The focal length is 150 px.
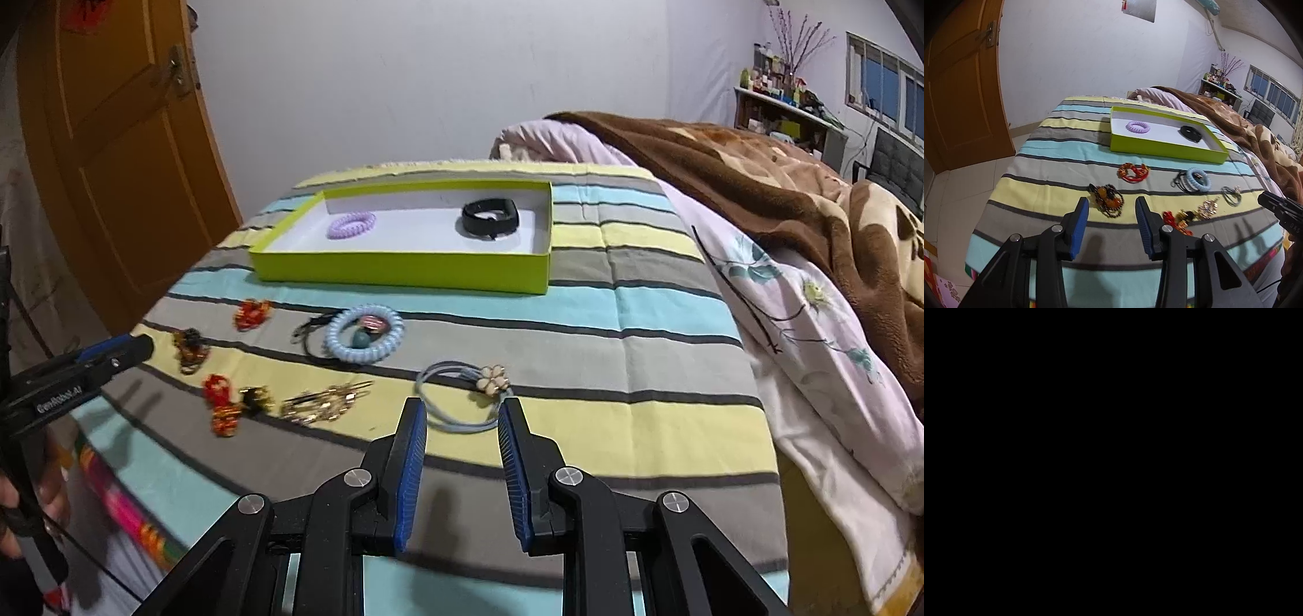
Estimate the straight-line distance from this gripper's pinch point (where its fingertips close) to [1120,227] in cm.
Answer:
4.6

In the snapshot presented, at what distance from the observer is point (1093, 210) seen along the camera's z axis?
166 mm

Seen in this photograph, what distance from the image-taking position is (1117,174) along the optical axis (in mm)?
218

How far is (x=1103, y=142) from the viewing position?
272 millimetres

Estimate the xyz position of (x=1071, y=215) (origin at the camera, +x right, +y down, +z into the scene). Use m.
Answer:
(-0.026, 0.034, 0.089)

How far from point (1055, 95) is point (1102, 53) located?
1.877ft

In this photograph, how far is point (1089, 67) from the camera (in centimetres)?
108.4

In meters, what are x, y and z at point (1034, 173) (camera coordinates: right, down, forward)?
(-0.115, 0.015, 0.197)

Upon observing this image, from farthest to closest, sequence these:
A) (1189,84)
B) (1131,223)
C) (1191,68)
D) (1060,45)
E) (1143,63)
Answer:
(1189,84), (1191,68), (1143,63), (1060,45), (1131,223)

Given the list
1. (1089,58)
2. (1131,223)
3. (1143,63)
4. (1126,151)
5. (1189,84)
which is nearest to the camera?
(1131,223)

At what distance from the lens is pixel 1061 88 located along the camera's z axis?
1.111m

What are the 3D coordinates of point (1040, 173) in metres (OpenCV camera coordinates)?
(-0.104, 0.015, 0.199)

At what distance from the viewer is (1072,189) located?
0.186 metres

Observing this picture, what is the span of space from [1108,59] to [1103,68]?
0.108 metres

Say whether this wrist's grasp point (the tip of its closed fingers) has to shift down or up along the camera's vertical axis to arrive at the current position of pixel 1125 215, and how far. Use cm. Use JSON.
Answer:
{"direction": "down", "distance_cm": 2.9}

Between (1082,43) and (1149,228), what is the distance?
1.351m

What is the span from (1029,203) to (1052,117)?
0.818ft

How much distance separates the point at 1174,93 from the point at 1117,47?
80.6cm

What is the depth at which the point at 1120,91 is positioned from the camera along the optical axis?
1390 mm

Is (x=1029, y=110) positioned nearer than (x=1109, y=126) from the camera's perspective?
No

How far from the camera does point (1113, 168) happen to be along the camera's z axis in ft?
0.743

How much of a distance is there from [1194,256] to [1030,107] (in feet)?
4.526

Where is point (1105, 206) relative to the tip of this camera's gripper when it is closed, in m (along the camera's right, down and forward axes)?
(-0.006, 0.017, 0.037)

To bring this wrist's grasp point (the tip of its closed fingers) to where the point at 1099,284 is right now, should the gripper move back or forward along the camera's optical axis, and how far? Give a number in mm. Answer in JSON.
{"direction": "back", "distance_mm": 29}

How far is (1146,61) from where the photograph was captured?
4.135 ft

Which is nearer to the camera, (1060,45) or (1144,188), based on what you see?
(1144,188)

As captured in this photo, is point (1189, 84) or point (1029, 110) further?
point (1189, 84)
